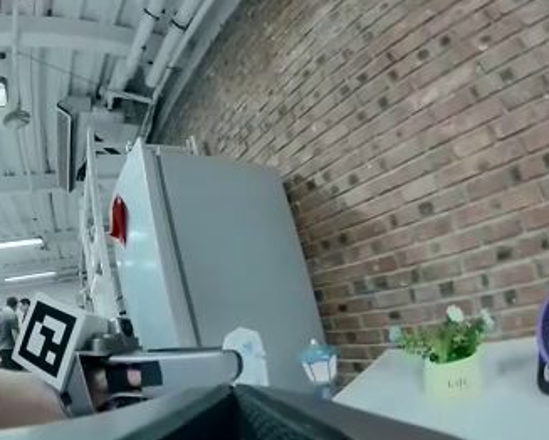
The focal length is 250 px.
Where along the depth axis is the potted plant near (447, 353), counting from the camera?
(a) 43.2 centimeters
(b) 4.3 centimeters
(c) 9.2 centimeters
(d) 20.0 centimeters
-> a
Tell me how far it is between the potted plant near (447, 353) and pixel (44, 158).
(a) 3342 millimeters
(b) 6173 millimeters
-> a
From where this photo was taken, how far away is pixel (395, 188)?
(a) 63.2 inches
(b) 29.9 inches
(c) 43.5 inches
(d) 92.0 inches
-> b
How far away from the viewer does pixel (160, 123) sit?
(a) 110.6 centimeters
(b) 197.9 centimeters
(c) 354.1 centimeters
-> b
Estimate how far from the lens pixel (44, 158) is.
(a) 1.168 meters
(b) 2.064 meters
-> b
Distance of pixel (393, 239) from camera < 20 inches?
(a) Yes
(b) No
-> b
